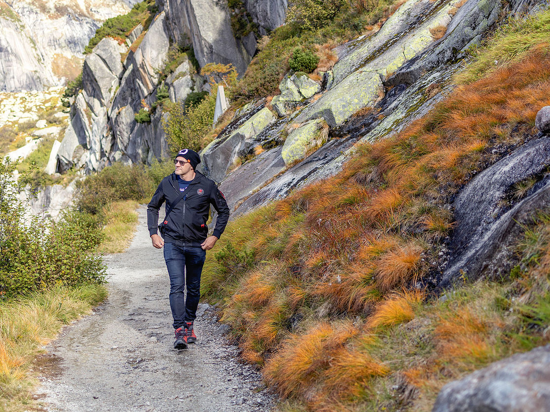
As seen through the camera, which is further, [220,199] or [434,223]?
[220,199]

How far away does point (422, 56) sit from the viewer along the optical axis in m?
10.4

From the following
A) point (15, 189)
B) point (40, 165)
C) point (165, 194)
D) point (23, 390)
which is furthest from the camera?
point (40, 165)

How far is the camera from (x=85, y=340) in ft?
17.9

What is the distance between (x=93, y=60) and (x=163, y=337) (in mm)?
45999

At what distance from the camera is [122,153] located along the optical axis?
42.4 m

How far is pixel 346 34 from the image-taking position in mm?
16261

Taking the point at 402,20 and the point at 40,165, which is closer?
the point at 402,20

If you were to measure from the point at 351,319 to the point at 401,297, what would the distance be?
53cm

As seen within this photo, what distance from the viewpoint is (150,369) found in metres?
4.60

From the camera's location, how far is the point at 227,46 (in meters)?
29.8

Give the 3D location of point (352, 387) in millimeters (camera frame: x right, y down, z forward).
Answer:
(549, 1285, 2930)

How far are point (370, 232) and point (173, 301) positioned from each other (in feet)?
8.73

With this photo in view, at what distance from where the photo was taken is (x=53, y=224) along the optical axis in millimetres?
7726

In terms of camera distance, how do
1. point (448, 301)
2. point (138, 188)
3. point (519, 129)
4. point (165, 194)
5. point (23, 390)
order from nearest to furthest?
point (448, 301)
point (23, 390)
point (519, 129)
point (165, 194)
point (138, 188)

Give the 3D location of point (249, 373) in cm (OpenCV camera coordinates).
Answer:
(-28, 181, 445)

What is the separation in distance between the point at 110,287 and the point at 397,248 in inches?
268

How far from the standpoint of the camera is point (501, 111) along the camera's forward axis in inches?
194

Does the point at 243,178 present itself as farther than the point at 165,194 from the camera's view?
Yes

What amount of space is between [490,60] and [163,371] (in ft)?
22.9

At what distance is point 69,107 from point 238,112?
50514 millimetres

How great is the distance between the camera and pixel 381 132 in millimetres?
8338

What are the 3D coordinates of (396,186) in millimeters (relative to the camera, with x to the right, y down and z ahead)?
(1512, -249, 5048)
